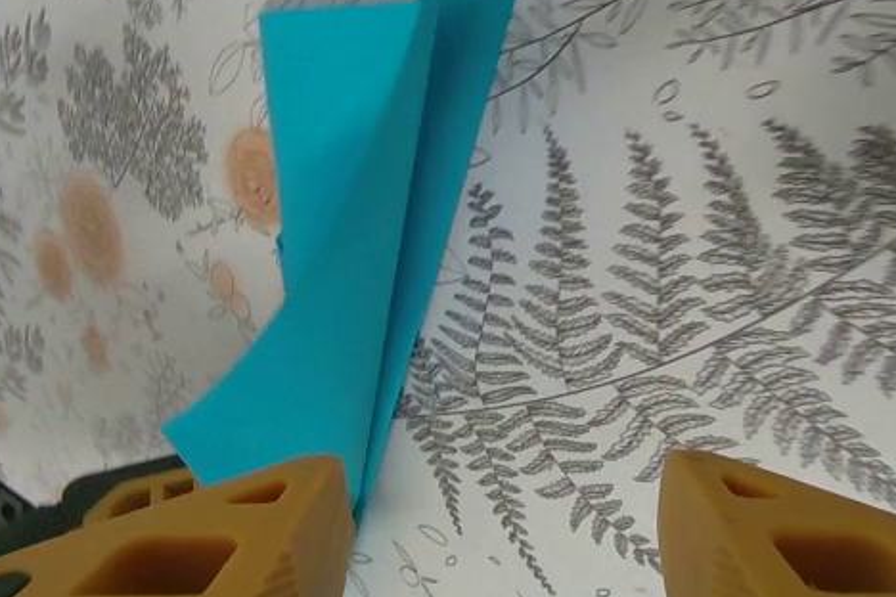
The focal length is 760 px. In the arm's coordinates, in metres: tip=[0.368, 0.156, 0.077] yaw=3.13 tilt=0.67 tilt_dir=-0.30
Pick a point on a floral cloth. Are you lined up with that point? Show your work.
Floral cloth: pixel (785, 222)
Going straight down, the gripper lands at: (703, 325)
Offset right in the image ≈ 0.013 m
Offset up in the image ≈ 0.022 m
Image right, in the arm's axes = (cos(yaw), sin(yaw)) = (cos(3.13), sin(3.13)) = (-1.000, 0.012)
Image up, in the arm's axes = (-sin(yaw), cos(yaw)) = (-0.012, -1.000)
Move = offset right × image right + offset up × image up = 0.013 × (-1.000, 0.012) + 0.022 × (-0.012, -1.000) = (-0.013, -0.022) m
Target = tip + move = (0.368, 0.156) + (-0.013, -0.022) = (0.355, 0.134) m
Length of the move = √((-0.013)² + (-0.022)²) = 0.026 m
Lined up (within 0.02 m)? 0.026 ≥ 0.02, so no
